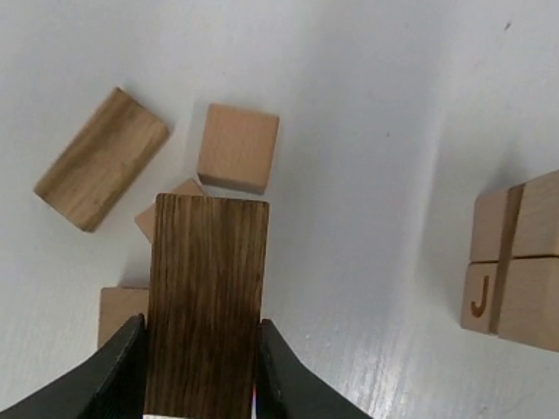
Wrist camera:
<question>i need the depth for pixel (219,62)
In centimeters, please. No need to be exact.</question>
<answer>27 centimeters</answer>
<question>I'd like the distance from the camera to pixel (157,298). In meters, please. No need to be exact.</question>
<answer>0.14 meters</answer>
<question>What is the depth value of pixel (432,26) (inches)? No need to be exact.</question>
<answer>11 inches</answer>
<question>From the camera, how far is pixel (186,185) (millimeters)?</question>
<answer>228 millimeters</answer>
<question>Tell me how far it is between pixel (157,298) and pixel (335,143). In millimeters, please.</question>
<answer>144 millimeters</answer>
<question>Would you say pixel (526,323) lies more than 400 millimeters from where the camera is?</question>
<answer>No</answer>
